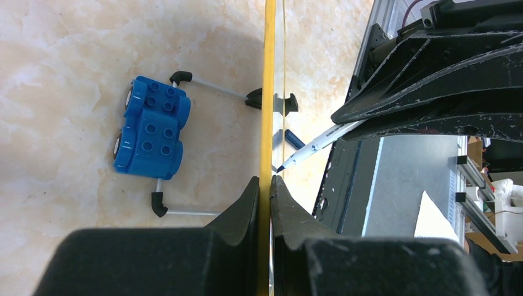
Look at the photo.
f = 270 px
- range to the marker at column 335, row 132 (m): 0.193
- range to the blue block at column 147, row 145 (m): 0.234
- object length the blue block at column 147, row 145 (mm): 91
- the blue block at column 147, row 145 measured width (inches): 1.9
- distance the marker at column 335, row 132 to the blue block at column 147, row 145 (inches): 6.3
